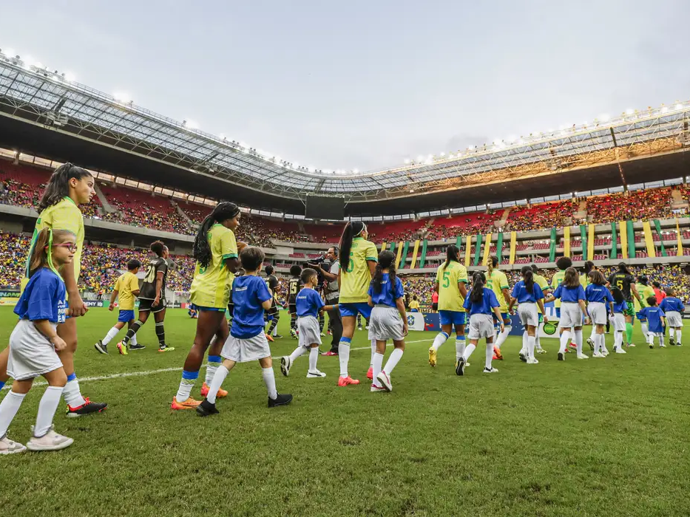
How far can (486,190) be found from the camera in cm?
4256

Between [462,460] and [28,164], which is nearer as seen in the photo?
[462,460]

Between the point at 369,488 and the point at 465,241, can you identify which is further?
the point at 465,241

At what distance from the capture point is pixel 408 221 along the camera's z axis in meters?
51.0

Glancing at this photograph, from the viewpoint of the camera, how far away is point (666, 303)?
998 centimetres

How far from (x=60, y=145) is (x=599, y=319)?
37305 millimetres

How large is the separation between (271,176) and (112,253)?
1537 centimetres

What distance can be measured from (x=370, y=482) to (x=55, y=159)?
4218 centimetres

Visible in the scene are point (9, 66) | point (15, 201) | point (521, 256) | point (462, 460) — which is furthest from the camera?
point (521, 256)

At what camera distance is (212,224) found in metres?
4.04

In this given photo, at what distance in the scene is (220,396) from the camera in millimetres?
4092

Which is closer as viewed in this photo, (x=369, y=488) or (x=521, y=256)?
(x=369, y=488)

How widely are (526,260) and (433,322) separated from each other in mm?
29655

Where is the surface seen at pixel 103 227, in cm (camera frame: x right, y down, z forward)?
(-2050, -262, 3358)

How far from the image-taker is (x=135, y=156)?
32750mm

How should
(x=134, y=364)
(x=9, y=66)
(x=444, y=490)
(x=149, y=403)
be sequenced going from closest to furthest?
(x=444, y=490), (x=149, y=403), (x=134, y=364), (x=9, y=66)

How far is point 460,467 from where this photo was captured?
235cm

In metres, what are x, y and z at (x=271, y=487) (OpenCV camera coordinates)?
(-0.38, 1.19, 2.06)

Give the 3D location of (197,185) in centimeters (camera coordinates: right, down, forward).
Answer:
(-1517, -751, 4081)

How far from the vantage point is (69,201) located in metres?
3.09

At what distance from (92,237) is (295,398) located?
37.9 m

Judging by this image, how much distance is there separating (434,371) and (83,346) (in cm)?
654

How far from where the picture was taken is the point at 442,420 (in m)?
3.28
